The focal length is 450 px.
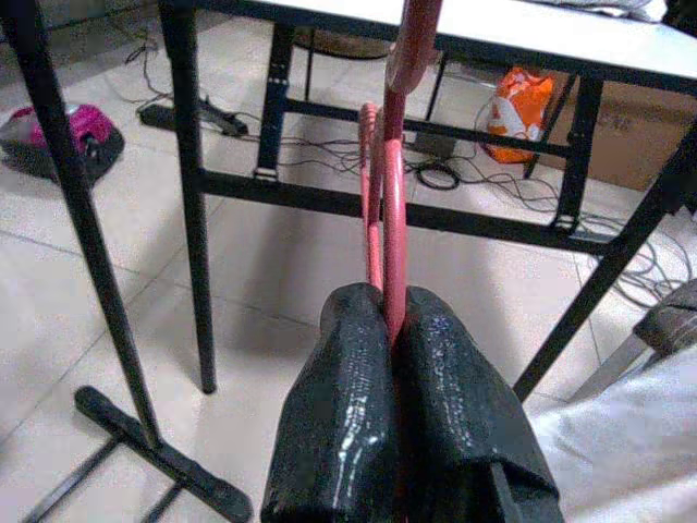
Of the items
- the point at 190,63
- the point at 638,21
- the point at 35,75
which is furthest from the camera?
the point at 638,21

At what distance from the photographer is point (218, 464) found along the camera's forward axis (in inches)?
27.84

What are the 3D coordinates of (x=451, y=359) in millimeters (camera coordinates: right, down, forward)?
(14, 15, 65)

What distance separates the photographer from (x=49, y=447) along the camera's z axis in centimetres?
68.8

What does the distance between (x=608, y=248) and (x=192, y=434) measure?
703mm

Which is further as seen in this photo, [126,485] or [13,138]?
[13,138]

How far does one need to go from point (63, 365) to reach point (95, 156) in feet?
1.884

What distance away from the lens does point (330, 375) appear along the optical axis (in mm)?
62

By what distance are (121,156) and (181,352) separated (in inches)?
28.37

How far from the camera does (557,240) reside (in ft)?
1.957

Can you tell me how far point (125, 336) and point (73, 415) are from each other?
0.343 meters

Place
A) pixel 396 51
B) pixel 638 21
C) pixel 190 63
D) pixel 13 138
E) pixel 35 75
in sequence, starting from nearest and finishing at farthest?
pixel 396 51 → pixel 35 75 → pixel 190 63 → pixel 638 21 → pixel 13 138

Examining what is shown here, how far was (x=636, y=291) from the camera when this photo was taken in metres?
1.236

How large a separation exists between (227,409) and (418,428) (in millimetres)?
791

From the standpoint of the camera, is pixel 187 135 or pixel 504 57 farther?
pixel 187 135

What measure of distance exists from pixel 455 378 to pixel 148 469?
0.780m

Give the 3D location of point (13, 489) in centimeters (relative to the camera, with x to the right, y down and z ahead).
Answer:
(-49.3, 33.4, 64.0)

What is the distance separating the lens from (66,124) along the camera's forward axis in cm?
34.1

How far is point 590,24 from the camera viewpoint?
56.1cm

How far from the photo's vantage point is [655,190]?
55.5cm

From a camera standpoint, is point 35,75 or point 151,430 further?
point 151,430

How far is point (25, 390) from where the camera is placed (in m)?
0.747

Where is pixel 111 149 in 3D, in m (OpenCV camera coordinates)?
(-0.649, -0.296, 1.180)
